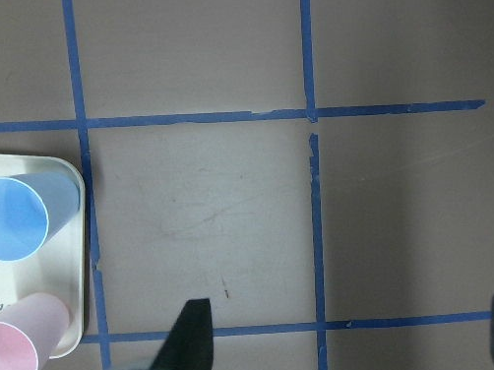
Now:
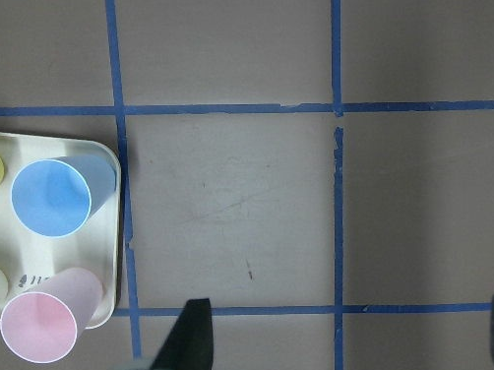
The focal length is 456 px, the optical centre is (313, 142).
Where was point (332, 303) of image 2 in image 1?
[314, 320]
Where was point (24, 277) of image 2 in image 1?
out of view
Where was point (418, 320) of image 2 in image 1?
[405, 333]
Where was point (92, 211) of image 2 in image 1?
[52, 231]
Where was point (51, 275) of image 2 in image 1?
[13, 301]
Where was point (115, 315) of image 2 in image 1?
[83, 342]
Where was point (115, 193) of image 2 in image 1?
[79, 212]
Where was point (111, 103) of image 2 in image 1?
[72, 117]
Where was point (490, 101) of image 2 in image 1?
[469, 101]
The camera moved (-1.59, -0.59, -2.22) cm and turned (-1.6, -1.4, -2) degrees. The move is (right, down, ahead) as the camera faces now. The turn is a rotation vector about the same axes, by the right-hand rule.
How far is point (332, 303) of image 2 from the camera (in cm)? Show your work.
Same point in image 1: (314, 320)
Lens distortion: small
Without the rotation = (314, 320) rotated by (1.6, 1.4, 2) degrees = (319, 306)
Shift in x = 319 - 332 = -13 px
Pixels from centre = 319 - 313 = 6 px
Depth = (focal length × move right - pixels from centre × move ahead) / shift = (456 × (-1.59) - 6 × (-2.22)) / (-13) = (-725.04 - (-13.32)) / (-13) = -711.72 / (-13) = 54.7 cm
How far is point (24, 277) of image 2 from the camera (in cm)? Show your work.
Same point in image 1: out of view, so can't triangulate
Depth ≈ 52.6 cm
